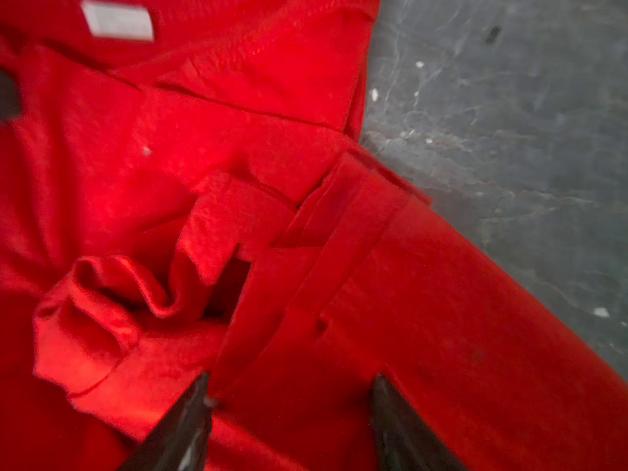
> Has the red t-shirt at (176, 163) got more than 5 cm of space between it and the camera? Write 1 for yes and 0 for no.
1
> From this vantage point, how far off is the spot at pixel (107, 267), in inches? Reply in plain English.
The spot at pixel (107, 267) is at a depth of 3 in.
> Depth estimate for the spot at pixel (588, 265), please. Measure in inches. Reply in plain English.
From the viewpoint of this photo, the spot at pixel (588, 265) is 6 in away.
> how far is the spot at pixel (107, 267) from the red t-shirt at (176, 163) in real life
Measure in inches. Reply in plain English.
The vector from the red t-shirt at (176, 163) to the spot at pixel (107, 267) has a length of 2 in.
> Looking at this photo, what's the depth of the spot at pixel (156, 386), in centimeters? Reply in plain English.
The spot at pixel (156, 386) is at a depth of 8 cm.
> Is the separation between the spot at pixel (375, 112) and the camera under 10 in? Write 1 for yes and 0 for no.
1
